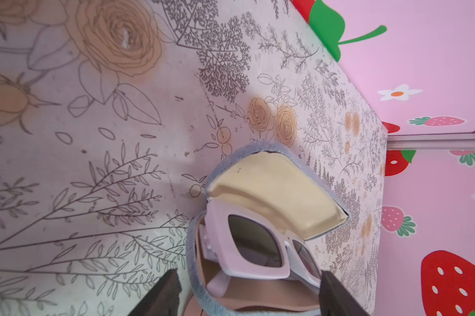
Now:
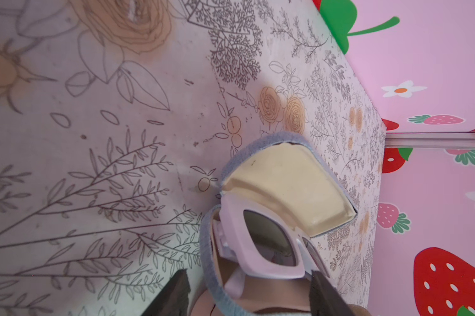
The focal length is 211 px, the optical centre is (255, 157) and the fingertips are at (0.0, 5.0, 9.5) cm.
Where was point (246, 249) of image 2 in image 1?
[227, 251]
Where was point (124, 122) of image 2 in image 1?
[120, 137]
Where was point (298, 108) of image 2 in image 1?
[289, 116]
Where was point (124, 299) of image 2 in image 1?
[121, 295]
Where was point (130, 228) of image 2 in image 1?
[126, 231]
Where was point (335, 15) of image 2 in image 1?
[323, 26]
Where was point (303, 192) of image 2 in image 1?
[293, 197]
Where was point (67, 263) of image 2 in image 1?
[69, 262]
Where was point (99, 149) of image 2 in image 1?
[97, 162]
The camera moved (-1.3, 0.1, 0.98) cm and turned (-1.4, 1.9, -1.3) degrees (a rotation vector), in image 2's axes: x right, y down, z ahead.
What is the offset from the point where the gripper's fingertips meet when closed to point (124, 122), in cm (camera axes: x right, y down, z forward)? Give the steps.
Same point in image 1: (120, 137)
Lens distortion: small
With the camera's turn undone = (120, 137) rotated by (1.4, -1.9, 1.3) degrees = (110, 128)
Disparity in x = 110 − 124 = -14 px
Pixels from centre = 110 − 255 = -145 px
Depth = (focal length × move right − pixels from centre × move ahead) ÷ disparity = (211 × (-1.3) − (-145) × 0.98) ÷ (-14) = (-274.3 − (-142.1)) ÷ (-14) = -132.2 ÷ (-14) = 9.4 cm
Right of the camera = (x − centre x) × depth ÷ focal length = (124 − 255) × 9.4 ÷ 211 = -5.8 cm
Down from the camera = (y − centre y) × depth ÷ focal length = (122 − 157) × 9.4 ÷ 211 = -1.6 cm
Offset = (right, down, depth) − fingertips = (-5.8, -1.6, 9.4) − (0.0, 5.0, 9.5) = (-5.8, -6.6, -0.1) cm
Between the fingers? no
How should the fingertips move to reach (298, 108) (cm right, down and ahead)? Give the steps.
Same point in image 1: (289, 116)
Lens distortion: small
With the camera's turn undone = (289, 116) rotated by (1.4, -1.9, 1.3) degrees = (283, 112)
Disparity in x = 283 − 298 = -15 px
Pixels from centre = 283 − 255 = 28 px
Depth = (focal length × move right − pixels from centre × move ahead) ÷ disparity = (211 × (-1.3) − 28 × 0.98) ÷ (-15) = (-274.3 − 27.44) ÷ (-15) = -301.74 ÷ (-15) = 20.1 cm
Right of the camera ≈ 4.1 cm
Down from the camera ≈ -4.4 cm
Offset = (right, down, depth) − fingertips = (4.1, -4.4, 20.1) − (0.0, 5.0, 9.5) = (4.1, -9.4, 10.6) cm
Between the fingers? no
